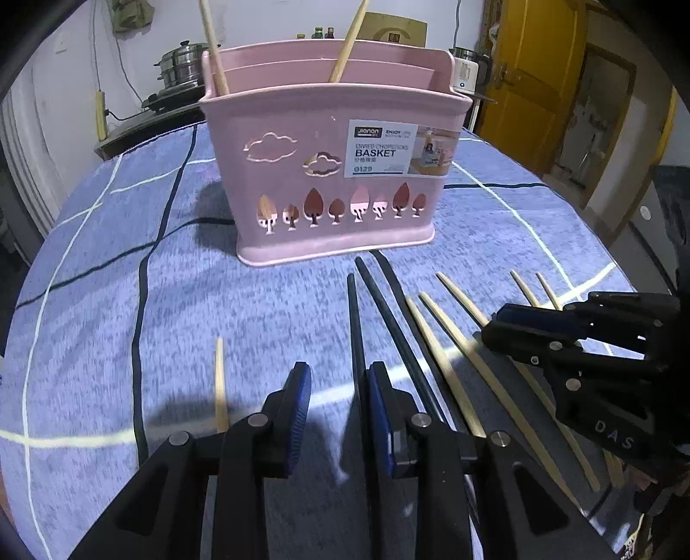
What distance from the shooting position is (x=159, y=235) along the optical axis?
7.10 inches

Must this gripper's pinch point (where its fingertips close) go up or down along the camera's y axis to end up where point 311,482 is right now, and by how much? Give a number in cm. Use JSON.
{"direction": "down", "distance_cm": 4.5}

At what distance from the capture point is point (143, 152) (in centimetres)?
29.8

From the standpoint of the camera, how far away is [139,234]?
0.598 feet

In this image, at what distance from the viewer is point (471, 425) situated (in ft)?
0.364

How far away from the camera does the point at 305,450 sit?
0.105 m

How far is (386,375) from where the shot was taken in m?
0.108

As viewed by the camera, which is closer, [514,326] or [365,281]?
[514,326]

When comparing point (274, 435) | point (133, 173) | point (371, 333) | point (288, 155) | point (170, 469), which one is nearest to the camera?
point (170, 469)

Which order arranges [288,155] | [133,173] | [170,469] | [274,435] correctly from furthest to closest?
[133,173] → [288,155] → [274,435] → [170,469]

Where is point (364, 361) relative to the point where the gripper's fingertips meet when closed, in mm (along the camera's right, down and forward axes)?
(12, -4, 0)

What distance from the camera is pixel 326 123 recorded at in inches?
4.12

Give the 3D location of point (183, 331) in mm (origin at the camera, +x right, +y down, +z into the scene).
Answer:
(-91, 17, 133)

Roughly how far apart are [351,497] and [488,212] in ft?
0.827

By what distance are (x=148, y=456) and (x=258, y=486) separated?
0.301 feet

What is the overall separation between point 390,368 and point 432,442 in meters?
0.064

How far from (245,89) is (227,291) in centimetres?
12.5

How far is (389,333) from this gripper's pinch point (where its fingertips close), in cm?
3.3

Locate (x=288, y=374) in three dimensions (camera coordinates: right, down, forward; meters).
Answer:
(-0.026, 0.036, 0.125)

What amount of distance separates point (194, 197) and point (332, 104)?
18.1 cm

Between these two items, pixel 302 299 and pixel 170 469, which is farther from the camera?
pixel 302 299

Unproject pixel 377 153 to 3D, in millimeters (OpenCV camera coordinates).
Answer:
(19, -79, 125)

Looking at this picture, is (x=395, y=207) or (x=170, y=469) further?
(x=395, y=207)

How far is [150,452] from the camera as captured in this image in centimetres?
9.2

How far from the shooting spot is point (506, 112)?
962mm

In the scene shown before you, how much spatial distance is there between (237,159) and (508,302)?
18.6 cm

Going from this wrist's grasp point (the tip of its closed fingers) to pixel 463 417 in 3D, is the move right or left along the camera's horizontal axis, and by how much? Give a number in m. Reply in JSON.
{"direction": "right", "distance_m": 0.062}
